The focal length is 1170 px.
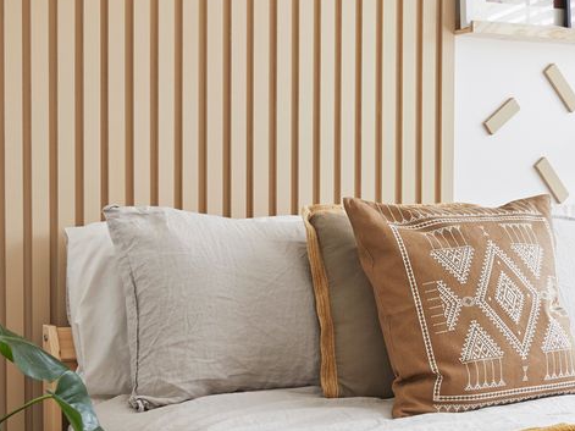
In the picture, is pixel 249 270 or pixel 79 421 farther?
pixel 249 270

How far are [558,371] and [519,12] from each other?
120 centimetres

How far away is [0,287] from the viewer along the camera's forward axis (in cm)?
257

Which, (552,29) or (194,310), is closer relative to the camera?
(194,310)

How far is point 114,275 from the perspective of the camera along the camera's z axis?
2436mm

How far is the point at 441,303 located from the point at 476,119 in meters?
1.01

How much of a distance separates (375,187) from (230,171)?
391 millimetres

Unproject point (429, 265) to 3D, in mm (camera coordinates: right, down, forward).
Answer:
(265, 94, 2177)

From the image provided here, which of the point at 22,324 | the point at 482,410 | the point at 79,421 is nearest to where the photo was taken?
the point at 79,421

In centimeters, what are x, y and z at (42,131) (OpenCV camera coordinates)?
(-51, -18, 258)

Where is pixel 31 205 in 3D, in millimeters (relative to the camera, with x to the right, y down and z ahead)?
(-537, -21, 2591)

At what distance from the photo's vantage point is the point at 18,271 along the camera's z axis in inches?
102

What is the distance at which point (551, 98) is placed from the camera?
10.3 feet

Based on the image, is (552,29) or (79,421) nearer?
(79,421)

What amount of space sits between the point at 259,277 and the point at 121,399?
36 cm

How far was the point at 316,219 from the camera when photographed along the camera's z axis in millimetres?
2377

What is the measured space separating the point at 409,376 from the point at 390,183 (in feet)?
2.95

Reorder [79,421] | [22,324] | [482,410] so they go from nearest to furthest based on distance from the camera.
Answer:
[79,421]
[482,410]
[22,324]

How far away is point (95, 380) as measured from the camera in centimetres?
239

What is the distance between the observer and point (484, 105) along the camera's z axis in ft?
10.00

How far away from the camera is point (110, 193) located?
2.65m

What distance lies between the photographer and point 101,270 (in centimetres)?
245

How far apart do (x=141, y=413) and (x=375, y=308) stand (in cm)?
48
